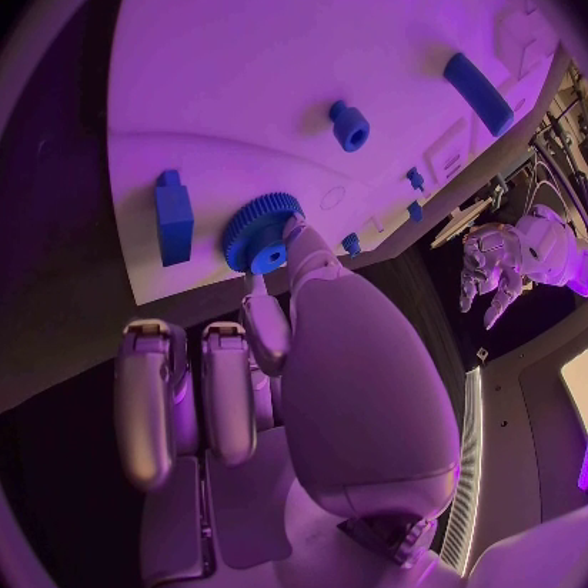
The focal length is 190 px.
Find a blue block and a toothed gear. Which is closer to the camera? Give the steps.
Blue block: pixel (174, 214), depth ≈ 5.5 cm
Toothed gear: pixel (261, 231), depth ≈ 11.1 cm
Comparison: 5.5 < 11.1
Answer: blue block
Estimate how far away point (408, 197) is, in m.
0.216
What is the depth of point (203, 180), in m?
0.074
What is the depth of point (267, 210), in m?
0.102
